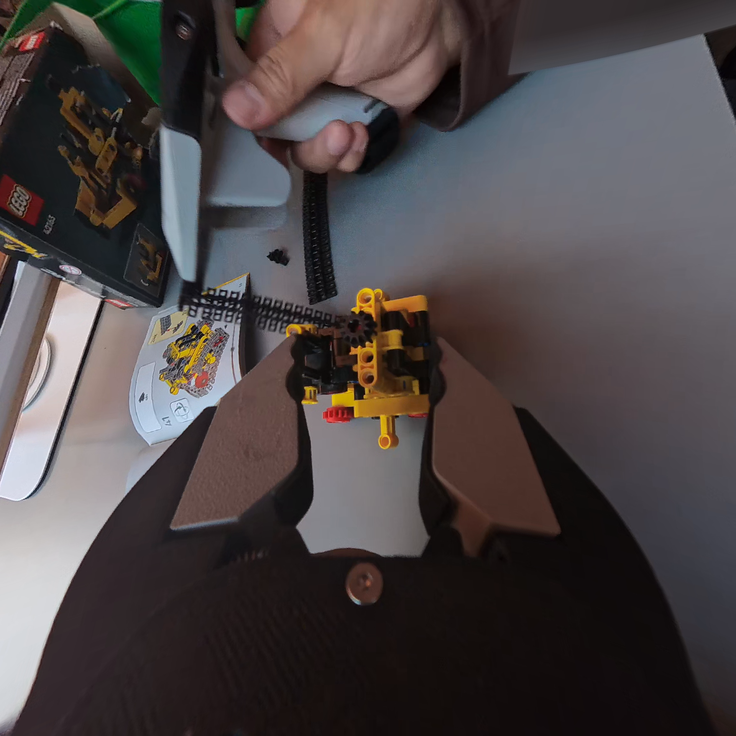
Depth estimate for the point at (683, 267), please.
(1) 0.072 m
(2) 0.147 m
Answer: 2
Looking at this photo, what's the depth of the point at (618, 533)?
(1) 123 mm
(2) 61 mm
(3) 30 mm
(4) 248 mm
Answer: 2
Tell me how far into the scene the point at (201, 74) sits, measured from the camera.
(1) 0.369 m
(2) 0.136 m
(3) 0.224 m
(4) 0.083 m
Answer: 2
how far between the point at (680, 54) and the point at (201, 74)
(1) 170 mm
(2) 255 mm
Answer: 2
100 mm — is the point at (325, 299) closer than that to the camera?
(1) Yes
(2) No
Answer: 2
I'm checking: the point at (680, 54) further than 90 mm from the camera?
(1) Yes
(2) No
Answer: 1
